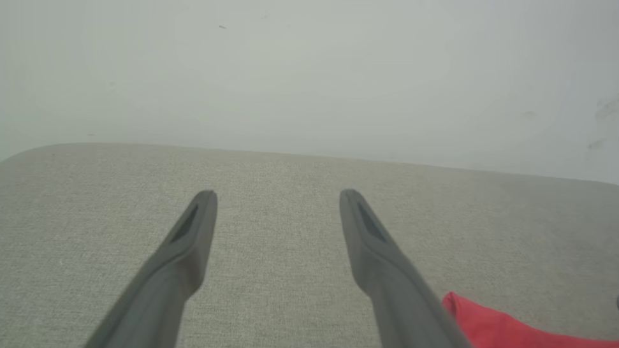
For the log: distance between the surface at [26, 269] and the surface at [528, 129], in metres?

0.875 metres

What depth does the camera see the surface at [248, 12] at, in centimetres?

54.5 centimetres

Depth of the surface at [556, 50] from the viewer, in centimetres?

63.0 centimetres

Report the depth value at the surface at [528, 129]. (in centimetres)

70.8 centimetres

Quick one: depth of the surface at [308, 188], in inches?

15.7 inches

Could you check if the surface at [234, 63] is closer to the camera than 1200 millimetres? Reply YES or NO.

YES

